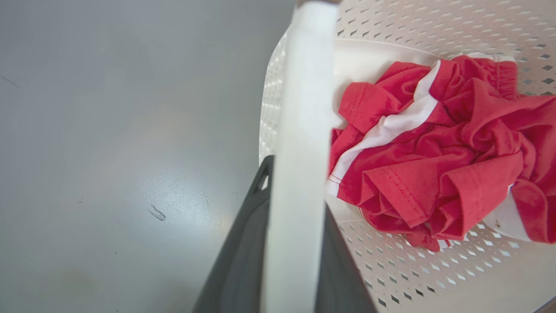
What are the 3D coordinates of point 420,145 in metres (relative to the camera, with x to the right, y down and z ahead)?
(0.118, -0.009, 0.182)

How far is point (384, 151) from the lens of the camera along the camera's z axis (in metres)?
0.195

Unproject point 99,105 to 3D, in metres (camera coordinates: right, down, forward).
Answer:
(-0.139, -0.039, 0.166)

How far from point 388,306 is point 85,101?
28.0 cm

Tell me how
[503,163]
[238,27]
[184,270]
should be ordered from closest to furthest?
[503,163] → [238,27] → [184,270]

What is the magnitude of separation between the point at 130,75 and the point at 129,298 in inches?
8.12

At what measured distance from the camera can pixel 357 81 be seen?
203 millimetres

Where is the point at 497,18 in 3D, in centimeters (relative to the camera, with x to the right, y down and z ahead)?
(15.6, -9.7, 14.4)

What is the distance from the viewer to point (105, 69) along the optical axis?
166 mm

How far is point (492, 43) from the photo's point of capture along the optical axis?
17.4 centimetres

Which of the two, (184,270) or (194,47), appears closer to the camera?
(194,47)

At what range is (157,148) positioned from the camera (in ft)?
0.597

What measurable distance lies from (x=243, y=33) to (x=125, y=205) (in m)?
0.177

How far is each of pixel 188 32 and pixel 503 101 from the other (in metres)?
0.233

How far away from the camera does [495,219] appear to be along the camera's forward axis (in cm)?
19.1

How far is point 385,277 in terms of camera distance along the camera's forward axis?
18.6 centimetres

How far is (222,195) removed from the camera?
211mm

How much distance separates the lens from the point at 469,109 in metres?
0.164

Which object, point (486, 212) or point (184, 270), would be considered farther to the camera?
point (184, 270)

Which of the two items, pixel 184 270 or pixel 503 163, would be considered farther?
pixel 184 270

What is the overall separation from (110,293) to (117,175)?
123mm

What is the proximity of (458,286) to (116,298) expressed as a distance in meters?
0.304

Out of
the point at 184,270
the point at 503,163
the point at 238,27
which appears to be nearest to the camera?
the point at 503,163
